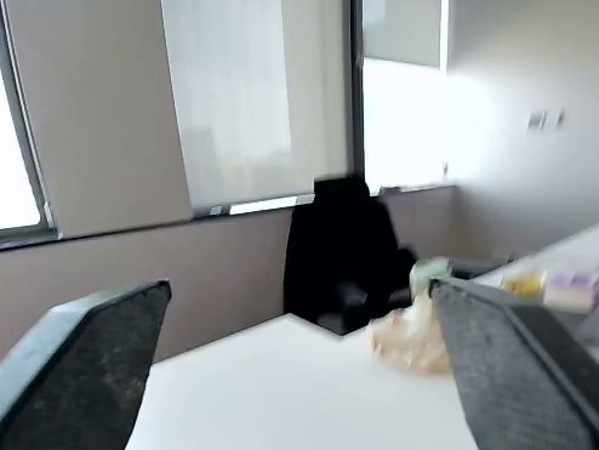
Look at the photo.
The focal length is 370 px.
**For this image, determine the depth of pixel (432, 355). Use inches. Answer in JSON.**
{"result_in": 25.3}

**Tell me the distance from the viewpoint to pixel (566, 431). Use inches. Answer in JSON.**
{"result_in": 1.9}

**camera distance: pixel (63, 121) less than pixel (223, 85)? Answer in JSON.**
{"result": true}

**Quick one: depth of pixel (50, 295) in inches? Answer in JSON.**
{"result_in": 42.9}

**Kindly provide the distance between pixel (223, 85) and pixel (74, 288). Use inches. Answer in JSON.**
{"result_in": 35.7}

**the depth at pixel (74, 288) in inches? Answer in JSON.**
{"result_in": 44.2}

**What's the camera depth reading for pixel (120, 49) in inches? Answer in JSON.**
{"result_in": 47.3}

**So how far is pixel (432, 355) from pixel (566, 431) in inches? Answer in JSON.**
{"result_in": 26.1}

